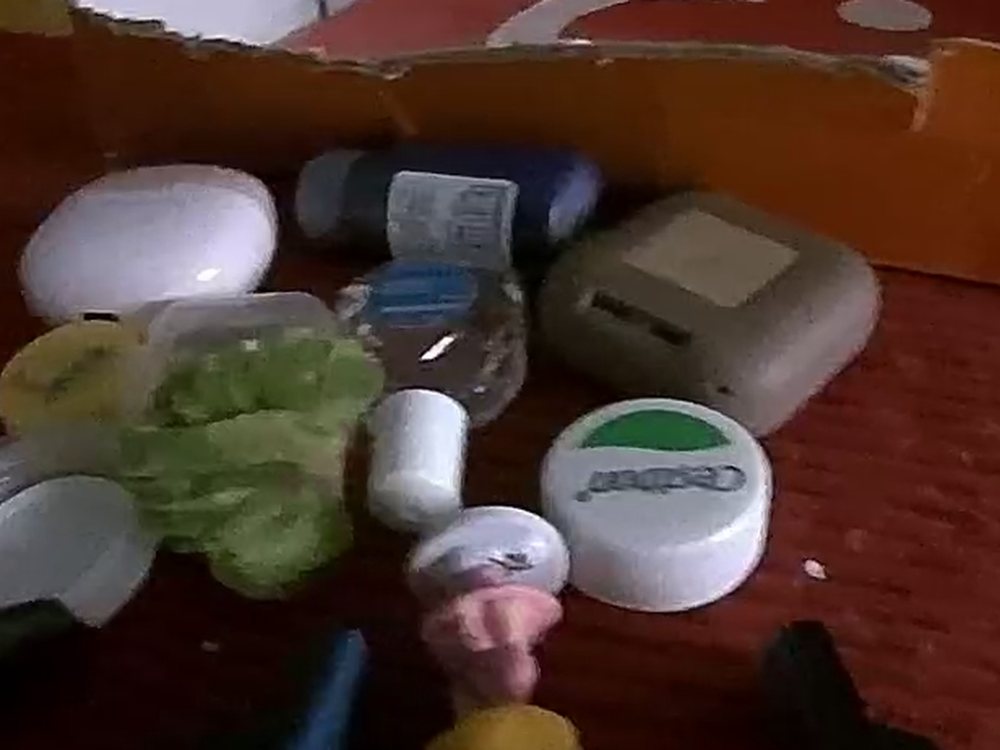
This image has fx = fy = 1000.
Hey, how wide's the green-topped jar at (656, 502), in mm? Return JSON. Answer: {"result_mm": 31}
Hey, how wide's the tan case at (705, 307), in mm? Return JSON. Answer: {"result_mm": 52}
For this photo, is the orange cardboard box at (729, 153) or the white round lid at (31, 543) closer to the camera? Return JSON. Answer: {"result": "white round lid"}
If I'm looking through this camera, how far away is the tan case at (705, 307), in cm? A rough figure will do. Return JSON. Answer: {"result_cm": 16}
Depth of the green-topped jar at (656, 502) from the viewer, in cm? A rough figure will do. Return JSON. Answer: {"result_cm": 13}
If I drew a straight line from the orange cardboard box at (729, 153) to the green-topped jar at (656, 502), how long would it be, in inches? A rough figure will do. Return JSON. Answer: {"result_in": 3}
